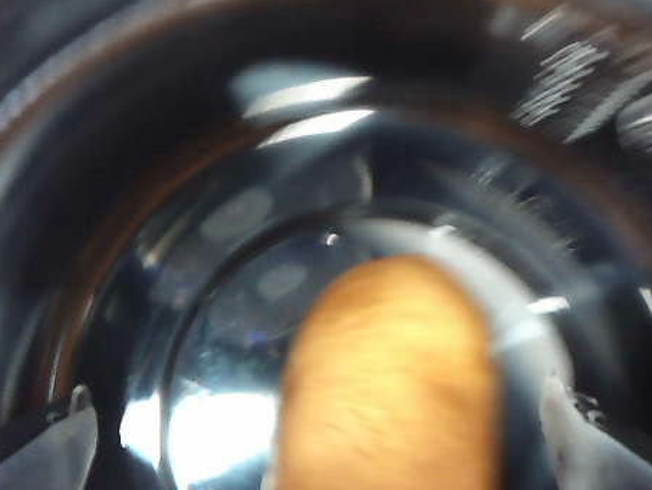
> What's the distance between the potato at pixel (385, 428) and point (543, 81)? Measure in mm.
roughly 91 millimetres
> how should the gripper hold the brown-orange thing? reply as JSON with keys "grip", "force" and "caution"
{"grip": "close on both long sides, near the middle", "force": "gentle to moderate", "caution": "rounded surface may roll or slip, and avoid knocking the shiny metal around it"}
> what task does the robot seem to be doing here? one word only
Pick-and-place
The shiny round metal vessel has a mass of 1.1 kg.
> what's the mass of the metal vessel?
1.1 kg
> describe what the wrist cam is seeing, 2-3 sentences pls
A blurry, rounded brown-orange object, possibly a potato, sticks up from the bottom of the frame with a gripper tip on either side. Behind it is a shiny, round metal surface like a bowl or pot, with bright reflections. The whole image is soft, likely from motion or being too close to focus.
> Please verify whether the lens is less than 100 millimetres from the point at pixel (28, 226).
no
